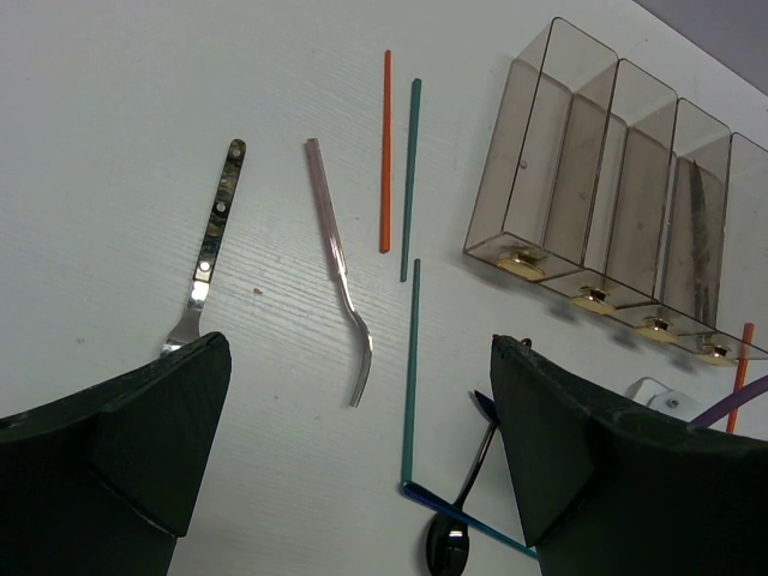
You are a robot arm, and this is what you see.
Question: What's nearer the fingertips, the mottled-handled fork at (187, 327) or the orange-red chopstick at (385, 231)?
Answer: the mottled-handled fork

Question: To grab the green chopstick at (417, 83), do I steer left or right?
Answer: right

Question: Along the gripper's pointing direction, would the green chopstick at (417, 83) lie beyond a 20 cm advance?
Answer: yes

